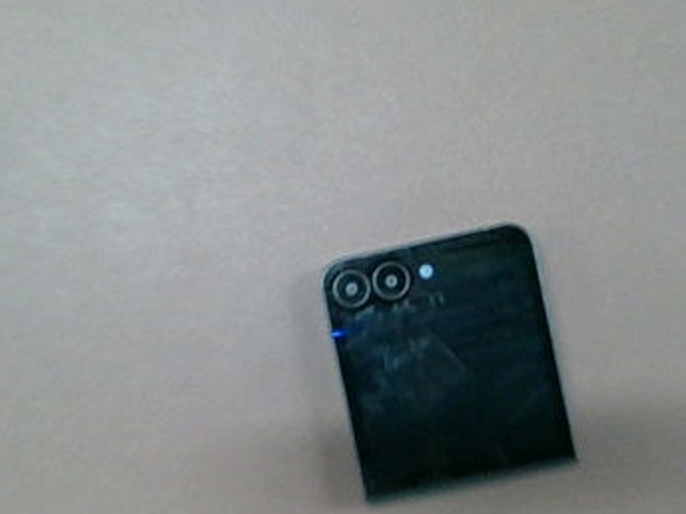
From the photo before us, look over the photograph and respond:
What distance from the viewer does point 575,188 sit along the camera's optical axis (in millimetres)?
267

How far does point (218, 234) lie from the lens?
268 mm

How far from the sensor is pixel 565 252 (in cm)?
26.6

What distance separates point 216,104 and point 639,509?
0.660 feet

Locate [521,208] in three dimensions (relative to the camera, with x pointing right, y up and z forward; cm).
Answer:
(6.0, 1.6, 26.7)

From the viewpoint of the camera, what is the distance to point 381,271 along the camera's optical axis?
26.2 cm

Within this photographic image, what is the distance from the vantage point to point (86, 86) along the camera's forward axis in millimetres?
272

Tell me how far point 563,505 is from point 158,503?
141 millimetres

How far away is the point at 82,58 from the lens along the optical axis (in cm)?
27.3

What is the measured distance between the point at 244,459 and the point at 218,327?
0.154 ft

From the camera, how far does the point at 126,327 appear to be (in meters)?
0.267

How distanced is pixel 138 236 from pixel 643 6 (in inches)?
7.36

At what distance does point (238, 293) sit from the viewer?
0.267m

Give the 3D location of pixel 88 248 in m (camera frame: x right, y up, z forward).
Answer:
(-0.089, 0.003, 0.269)

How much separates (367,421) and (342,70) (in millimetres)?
120

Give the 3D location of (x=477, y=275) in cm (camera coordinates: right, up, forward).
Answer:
(4.5, -0.7, 26.2)

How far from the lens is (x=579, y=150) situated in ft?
0.879

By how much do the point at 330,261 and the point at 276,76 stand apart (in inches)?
2.59
